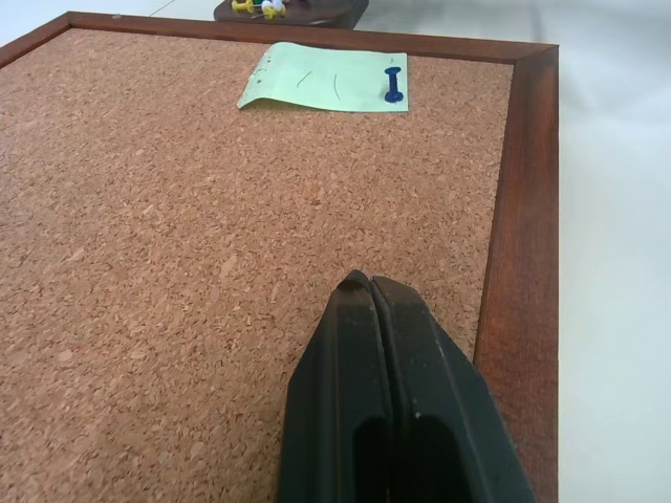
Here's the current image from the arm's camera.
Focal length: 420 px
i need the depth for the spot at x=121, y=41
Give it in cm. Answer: 23.0 cm
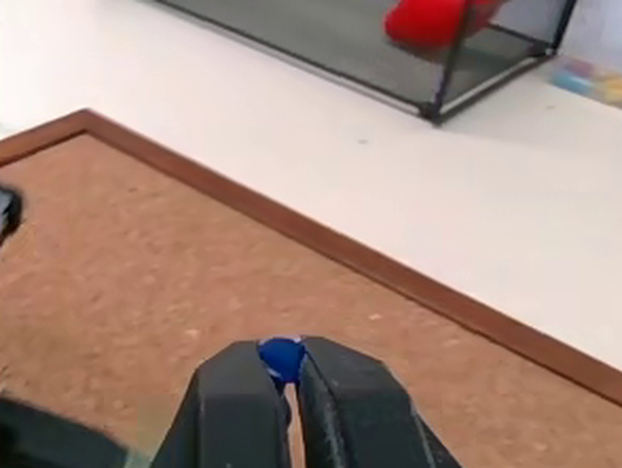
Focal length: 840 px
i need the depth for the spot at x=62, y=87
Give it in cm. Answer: 47.3 cm
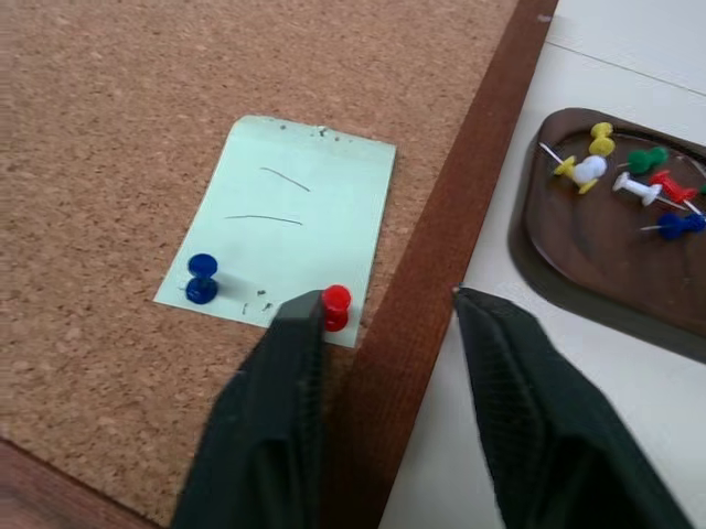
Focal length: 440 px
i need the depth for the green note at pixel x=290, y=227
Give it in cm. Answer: 11.9 cm
